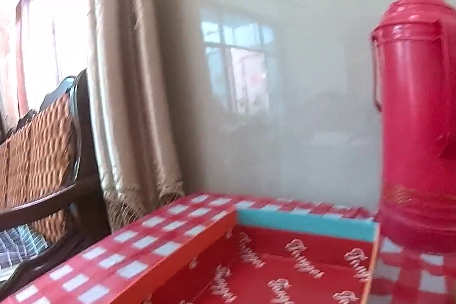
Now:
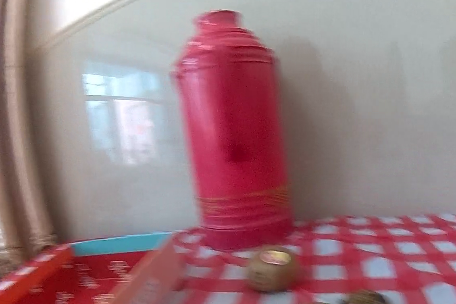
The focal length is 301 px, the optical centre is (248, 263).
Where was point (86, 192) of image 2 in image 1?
[228, 142]
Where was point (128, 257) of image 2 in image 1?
[309, 238]
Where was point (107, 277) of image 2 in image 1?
[275, 256]
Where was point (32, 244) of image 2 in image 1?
[157, 189]
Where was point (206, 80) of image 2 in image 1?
[423, 56]
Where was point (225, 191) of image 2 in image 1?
[423, 186]
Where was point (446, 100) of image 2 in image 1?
out of view
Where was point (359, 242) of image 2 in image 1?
out of view
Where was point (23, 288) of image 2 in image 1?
[181, 261]
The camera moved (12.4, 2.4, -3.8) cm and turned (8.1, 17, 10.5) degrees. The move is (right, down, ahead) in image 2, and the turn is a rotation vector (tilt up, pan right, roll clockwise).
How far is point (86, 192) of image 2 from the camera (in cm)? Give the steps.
Match in image 1: (228, 142)
Lens distortion: too large to triangulate
Estimated depth ≈ 61.9 cm
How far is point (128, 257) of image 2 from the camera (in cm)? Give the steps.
Match in image 1: (309, 238)
Lens distortion: too large to triangulate
Estimated depth ≈ 36.9 cm
